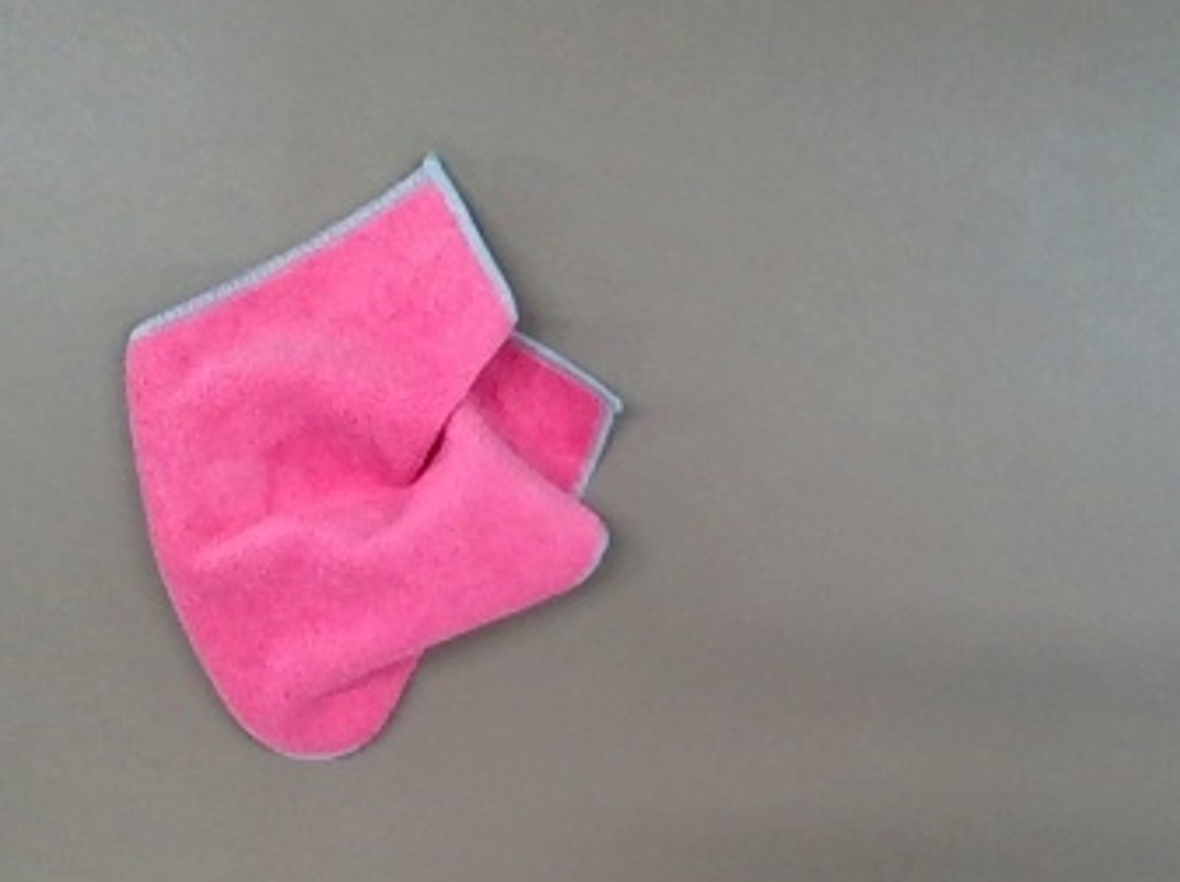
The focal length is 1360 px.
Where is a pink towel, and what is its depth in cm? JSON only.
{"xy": [365, 463], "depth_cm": 53.9}
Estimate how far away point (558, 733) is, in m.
0.576
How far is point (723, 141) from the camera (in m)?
0.528
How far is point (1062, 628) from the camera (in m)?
0.575
